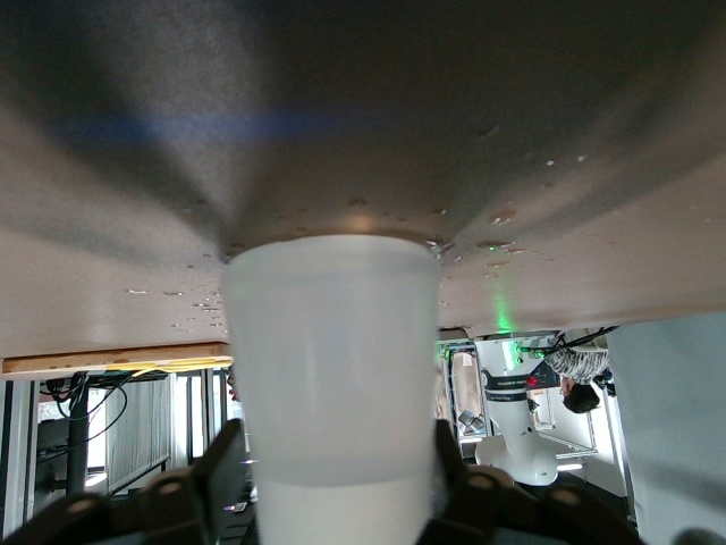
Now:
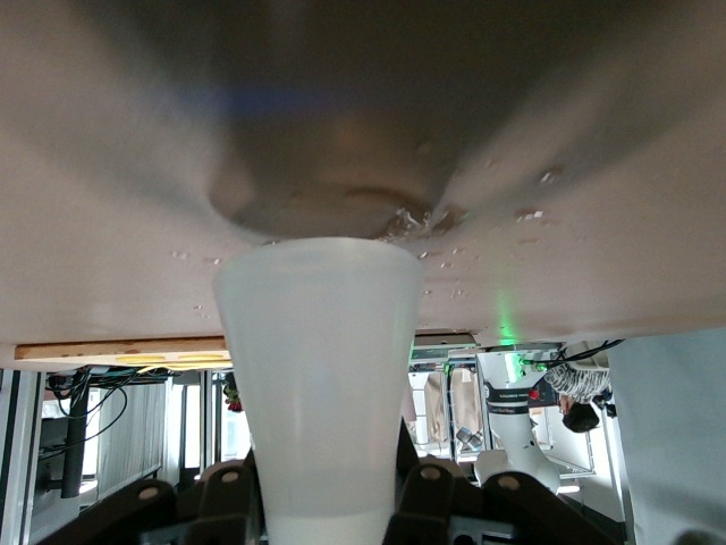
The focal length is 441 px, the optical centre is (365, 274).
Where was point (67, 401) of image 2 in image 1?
[66, 403]
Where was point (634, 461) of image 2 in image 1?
[634, 440]
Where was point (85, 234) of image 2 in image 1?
[29, 282]
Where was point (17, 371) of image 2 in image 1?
[10, 381]
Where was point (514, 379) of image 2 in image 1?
[512, 367]
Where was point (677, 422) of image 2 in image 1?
[676, 402]
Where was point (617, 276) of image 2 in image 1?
[600, 283]
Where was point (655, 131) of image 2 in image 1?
[604, 180]
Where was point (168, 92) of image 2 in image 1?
[57, 179]
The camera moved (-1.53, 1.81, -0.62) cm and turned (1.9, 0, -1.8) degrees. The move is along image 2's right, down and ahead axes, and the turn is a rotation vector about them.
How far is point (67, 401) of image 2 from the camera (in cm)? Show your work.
In image 1: (66, 403)
Lens distortion: small
Without the rotation = (66, 403) rotated by (-1.9, 0, 1.8) degrees = (59, 409)
Disparity in x = 59 − 67 = -8 px, too small to triangulate
Depth ≈ 106.1 cm
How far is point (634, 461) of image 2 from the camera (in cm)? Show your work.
In image 1: (634, 440)
Lens distortion: small
Without the rotation = (634, 440) rotated by (-1.9, 0, 1.8) degrees = (632, 465)
Disparity in y = 465 − 461 = 4 px, too small to triangulate
Depth ≈ 184.7 cm
